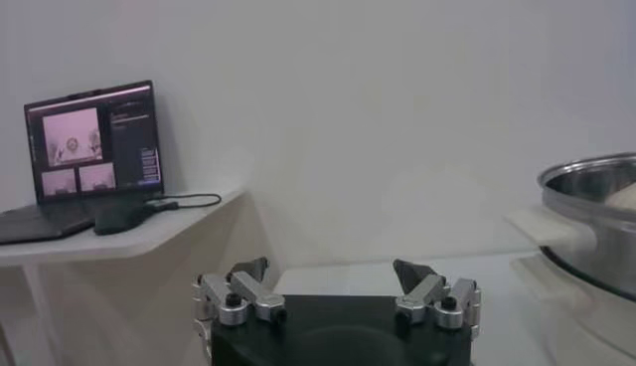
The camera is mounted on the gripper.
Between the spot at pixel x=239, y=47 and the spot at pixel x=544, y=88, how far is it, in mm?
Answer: 612 millimeters
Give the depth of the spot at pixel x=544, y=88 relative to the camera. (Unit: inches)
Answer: 23.9 inches
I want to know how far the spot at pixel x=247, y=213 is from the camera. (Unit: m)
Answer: 0.761 meters
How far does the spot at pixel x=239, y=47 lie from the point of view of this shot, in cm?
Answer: 70.3 centimeters
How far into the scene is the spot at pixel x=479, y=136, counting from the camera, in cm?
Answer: 64.2 centimeters
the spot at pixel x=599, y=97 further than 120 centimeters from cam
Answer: No
